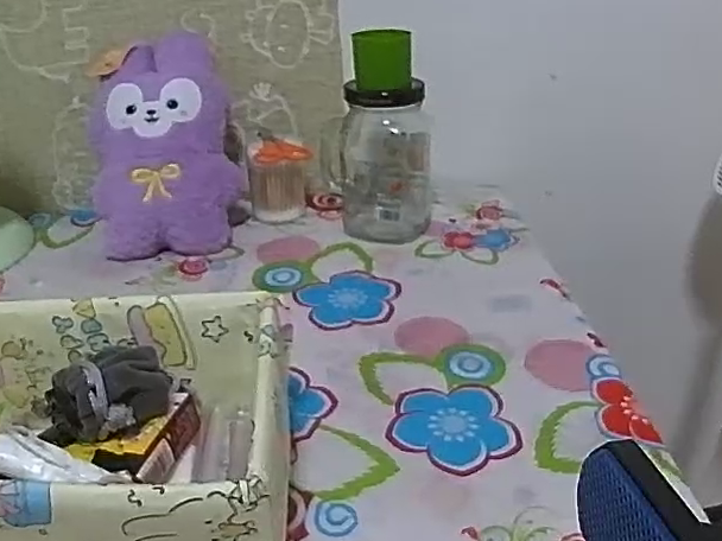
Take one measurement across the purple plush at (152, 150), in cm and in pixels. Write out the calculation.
Actual size ≈ 12.3 cm
Endpoints: (98, 161), (226, 137)
Apparent size = √((226 − 98)² + (161 − 137)²) = 130 px
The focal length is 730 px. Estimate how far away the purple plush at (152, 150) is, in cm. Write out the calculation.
Distance = focal length × actual size / apparent size = 730 × 12.3 / 130 = 69.1 cm
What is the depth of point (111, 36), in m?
0.733
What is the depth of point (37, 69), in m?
0.745
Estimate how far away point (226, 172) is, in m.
0.680
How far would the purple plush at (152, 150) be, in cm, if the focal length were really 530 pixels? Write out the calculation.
Distance = focal length × actual size / apparent size = 530 × 12.3 / 130 = 50.1 cm
